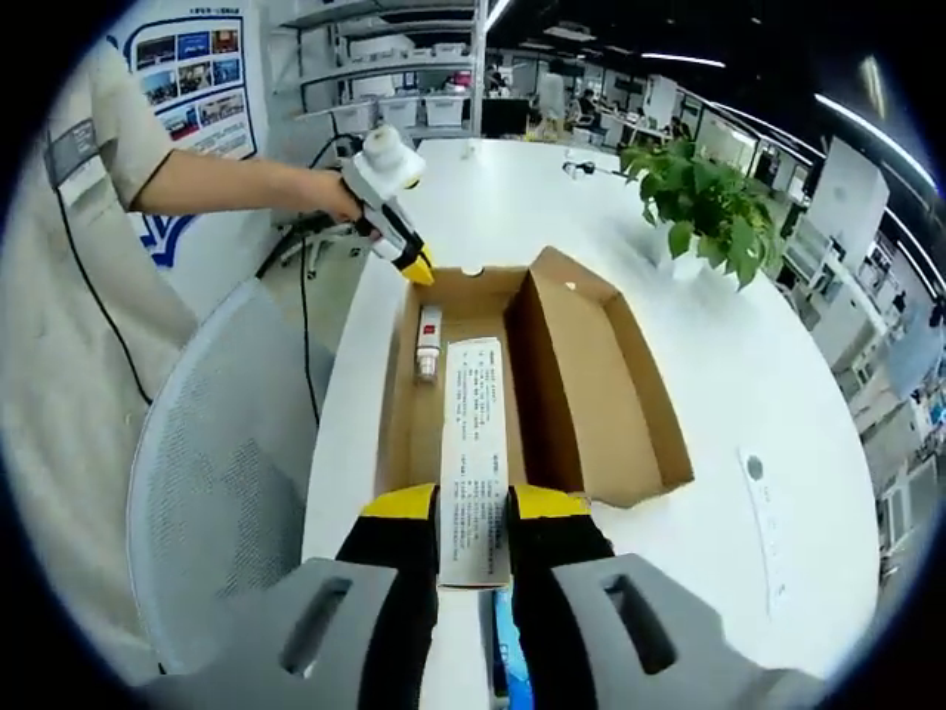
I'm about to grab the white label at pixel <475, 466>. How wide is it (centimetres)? 3 centimetres
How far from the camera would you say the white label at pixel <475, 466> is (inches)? 5 inches
